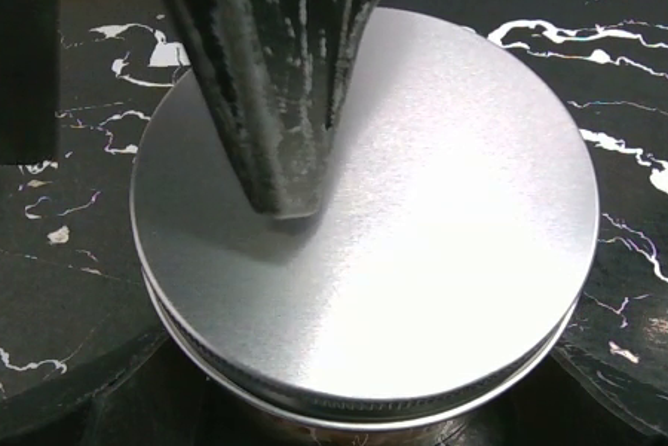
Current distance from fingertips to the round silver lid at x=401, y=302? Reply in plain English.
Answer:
The distance from the fingertips to the round silver lid at x=401, y=302 is 6.1 cm.
